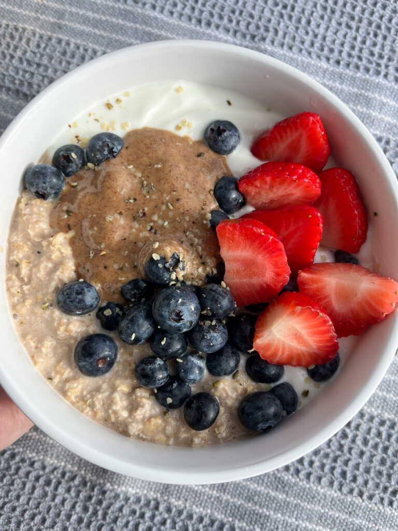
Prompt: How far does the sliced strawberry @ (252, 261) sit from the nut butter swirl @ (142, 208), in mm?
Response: approximately 43 mm

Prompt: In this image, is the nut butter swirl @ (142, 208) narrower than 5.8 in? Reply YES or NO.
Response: YES

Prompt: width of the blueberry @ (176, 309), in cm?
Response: approximately 1.6 cm

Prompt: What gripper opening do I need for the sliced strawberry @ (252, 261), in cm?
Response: approximately 2.1 cm

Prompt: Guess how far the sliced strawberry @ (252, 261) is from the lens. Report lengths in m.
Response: approximately 0.236 m

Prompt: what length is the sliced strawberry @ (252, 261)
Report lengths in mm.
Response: approximately 29 mm

